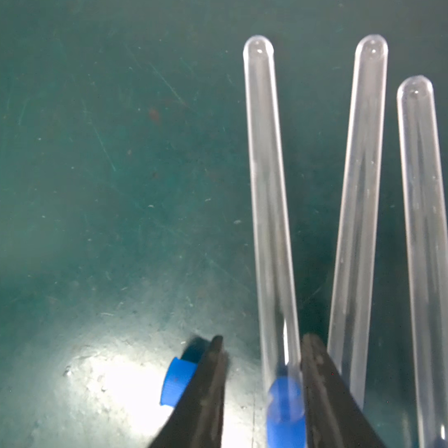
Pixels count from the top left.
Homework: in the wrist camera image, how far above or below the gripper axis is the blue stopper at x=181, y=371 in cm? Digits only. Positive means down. +2.4
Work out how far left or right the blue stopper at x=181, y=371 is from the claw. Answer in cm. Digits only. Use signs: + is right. -3.3
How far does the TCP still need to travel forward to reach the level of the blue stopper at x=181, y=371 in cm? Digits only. 0.9
